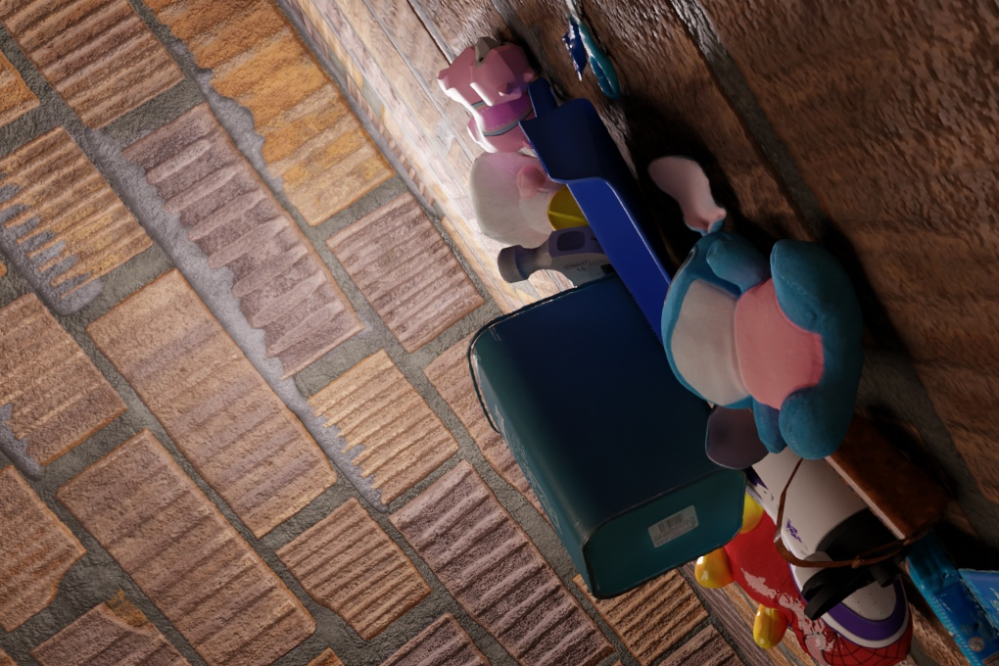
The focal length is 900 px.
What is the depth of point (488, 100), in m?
0.840
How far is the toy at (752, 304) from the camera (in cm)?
58.8
